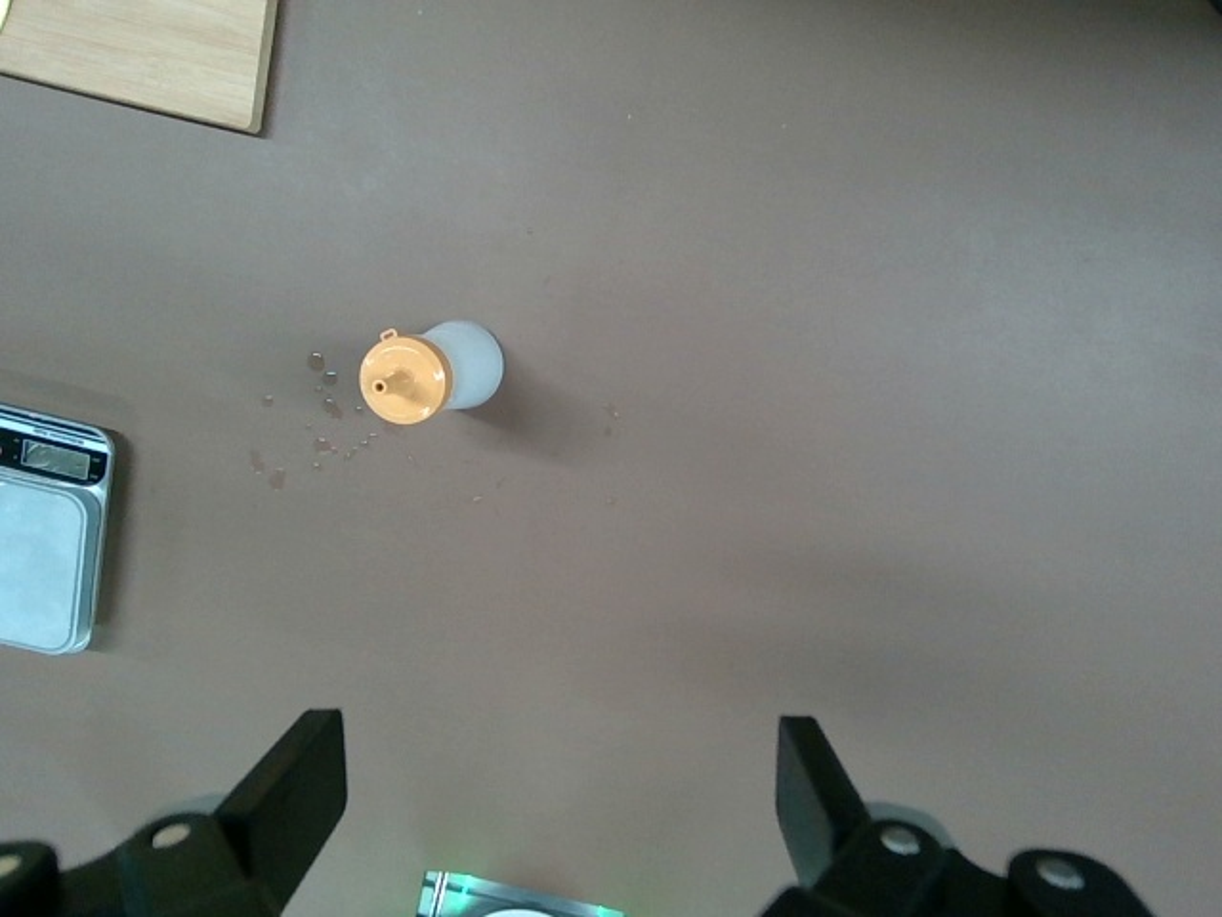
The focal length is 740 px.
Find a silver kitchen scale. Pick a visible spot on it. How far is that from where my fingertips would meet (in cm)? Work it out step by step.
Where the fingertips would meet: at (567, 731), depth ≈ 16.4 cm
Silver kitchen scale: at (58, 463), depth ≈ 60.4 cm
Forward = object depth − fingertip depth = 60.4 − 16.4 = 44.0 cm
Right of the fingertips ≈ -44.9 cm
Down from the fingertips ≈ -5.9 cm
Total distance = √(forward² + right² + down²) = √(44.0² + (-44.9)² + (-5.9)²) = 63.1 cm
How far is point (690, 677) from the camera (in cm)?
65.3
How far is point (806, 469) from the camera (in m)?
0.615
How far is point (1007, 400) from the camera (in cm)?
60.0
